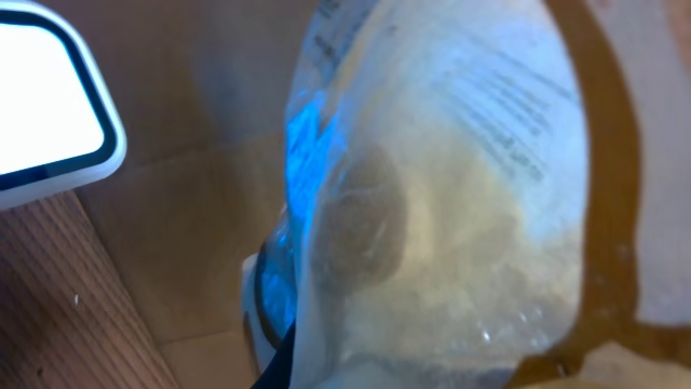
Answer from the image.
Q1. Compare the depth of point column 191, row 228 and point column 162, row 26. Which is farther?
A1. Point column 191, row 228.

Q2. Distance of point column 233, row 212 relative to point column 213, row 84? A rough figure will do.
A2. 89 mm.

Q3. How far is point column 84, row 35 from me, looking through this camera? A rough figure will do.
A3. 230 mm.

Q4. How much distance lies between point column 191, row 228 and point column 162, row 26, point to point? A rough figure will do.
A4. 139 mm.

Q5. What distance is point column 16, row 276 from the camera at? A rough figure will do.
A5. 200 mm.

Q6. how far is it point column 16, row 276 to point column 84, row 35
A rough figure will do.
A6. 157 mm.

